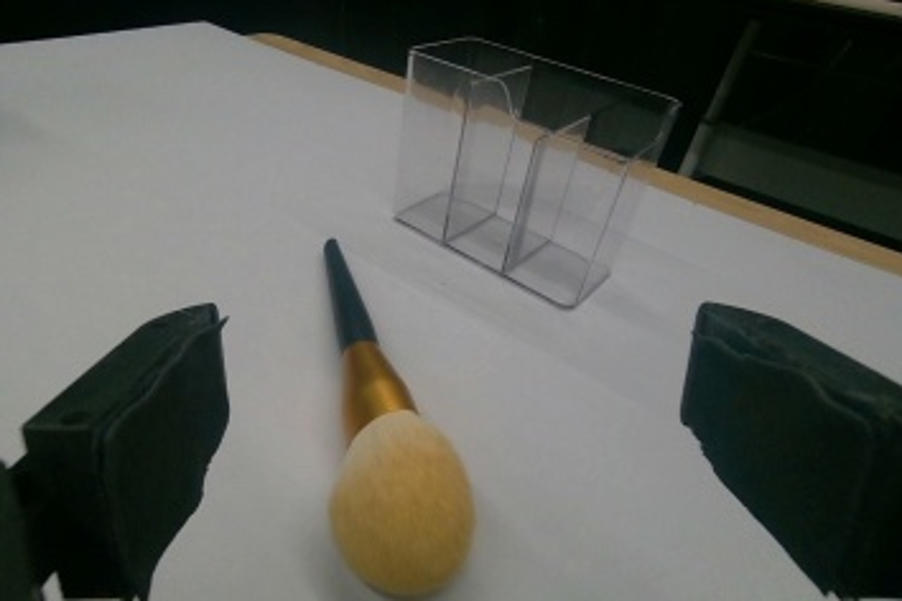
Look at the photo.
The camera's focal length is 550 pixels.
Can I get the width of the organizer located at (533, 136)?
5.1 in
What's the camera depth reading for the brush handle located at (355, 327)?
9.4 in
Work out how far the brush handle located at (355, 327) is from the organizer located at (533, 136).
4.8 in
